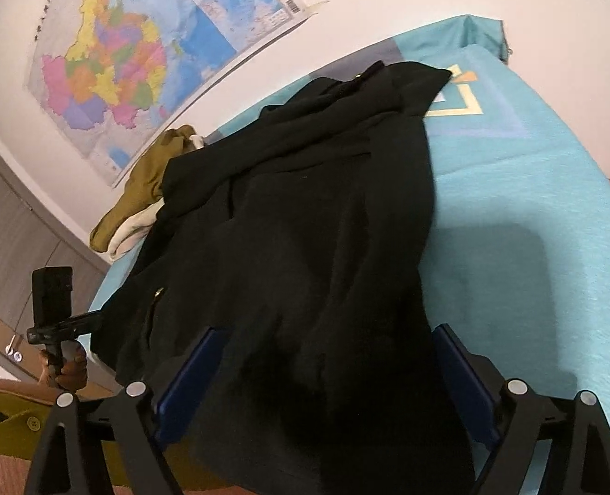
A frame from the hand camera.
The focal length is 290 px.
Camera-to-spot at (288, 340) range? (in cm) As far as I can tell, the spot at (288, 340) is 14.7 centimetres from the camera.
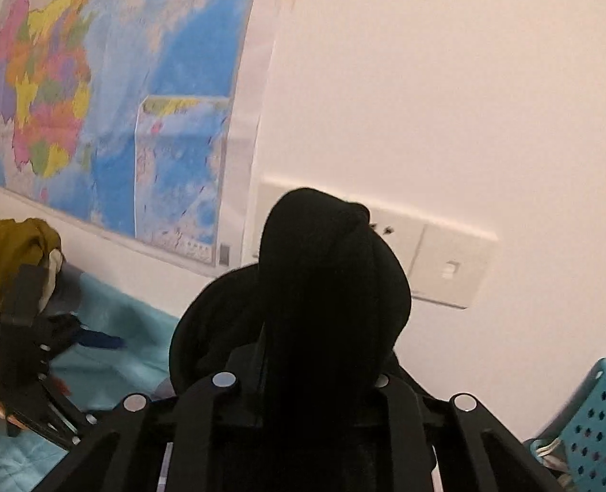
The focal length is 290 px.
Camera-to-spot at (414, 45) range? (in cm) As far as I can tell, the spot at (414, 45) is 22.2 centimetres from the camera.
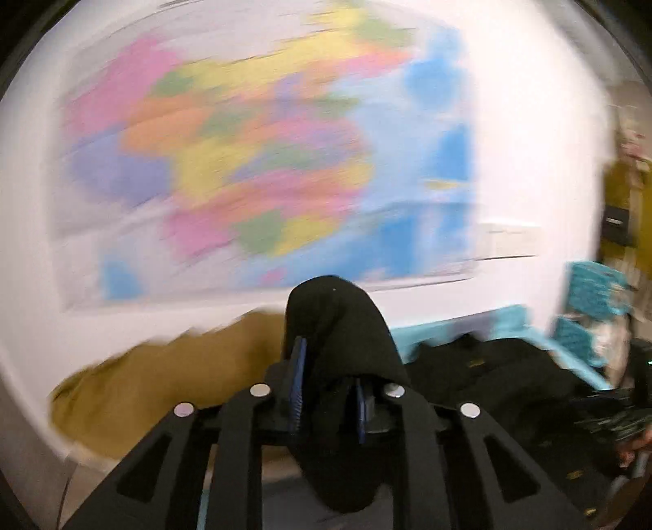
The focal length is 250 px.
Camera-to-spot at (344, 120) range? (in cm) As far as I can tell, the spot at (344, 120) is 34.4 centimetres from the camera.
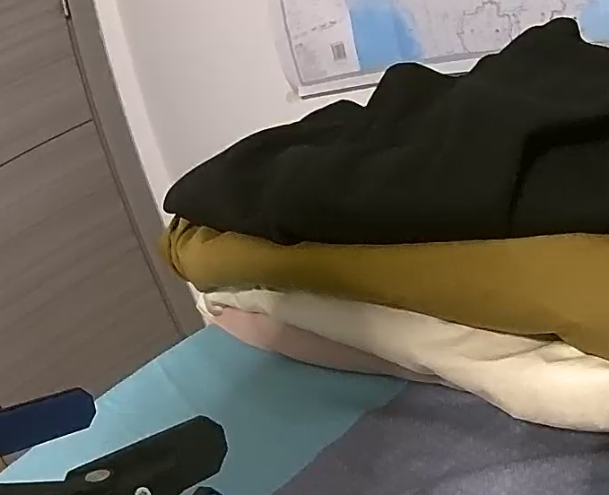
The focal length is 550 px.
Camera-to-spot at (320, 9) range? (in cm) As far as I can tell, the spot at (320, 9) is 67.1 centimetres from the camera.
